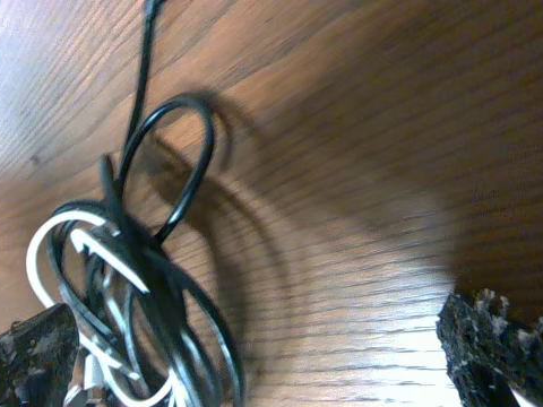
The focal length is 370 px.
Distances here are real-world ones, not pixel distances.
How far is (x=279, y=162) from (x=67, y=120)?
6.75 inches

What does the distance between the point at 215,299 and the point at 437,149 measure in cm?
10.4

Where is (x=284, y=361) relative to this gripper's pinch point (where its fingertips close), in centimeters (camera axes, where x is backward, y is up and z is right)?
(-4.0, -2.4, 1.0)

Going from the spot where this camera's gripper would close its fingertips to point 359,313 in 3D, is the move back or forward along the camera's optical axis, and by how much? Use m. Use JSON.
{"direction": "forward", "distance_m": 0.020}

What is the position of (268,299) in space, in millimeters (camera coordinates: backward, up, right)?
(-137, -36, -1)

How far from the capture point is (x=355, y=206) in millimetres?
113

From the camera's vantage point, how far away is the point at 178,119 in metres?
0.16

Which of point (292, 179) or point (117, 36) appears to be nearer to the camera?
point (292, 179)

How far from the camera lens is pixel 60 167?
0.24 metres

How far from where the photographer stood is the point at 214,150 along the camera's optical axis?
5.80 inches

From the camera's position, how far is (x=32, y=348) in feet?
0.24

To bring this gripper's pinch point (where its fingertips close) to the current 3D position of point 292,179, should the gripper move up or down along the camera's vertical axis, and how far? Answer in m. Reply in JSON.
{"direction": "up", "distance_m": 0.043}

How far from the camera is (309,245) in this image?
12.4cm

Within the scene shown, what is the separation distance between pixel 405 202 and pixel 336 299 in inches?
1.51

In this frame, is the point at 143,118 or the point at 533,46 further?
the point at 143,118

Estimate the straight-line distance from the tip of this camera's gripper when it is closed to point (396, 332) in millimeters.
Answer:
44

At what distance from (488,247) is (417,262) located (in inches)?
0.69

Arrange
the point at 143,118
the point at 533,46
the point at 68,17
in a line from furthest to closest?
1. the point at 68,17
2. the point at 143,118
3. the point at 533,46

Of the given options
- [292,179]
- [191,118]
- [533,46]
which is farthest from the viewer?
[191,118]

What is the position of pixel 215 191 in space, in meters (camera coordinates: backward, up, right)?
(-0.150, 0.005, -0.023)

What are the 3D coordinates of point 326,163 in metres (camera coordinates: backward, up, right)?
(-0.117, 0.013, 0.017)

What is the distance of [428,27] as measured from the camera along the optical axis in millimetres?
96

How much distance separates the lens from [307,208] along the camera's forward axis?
0.404ft

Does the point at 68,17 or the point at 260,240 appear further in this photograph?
the point at 68,17

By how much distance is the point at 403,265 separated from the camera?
0.346ft

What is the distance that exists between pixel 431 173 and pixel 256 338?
8.9 cm

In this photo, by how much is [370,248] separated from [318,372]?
0.05m
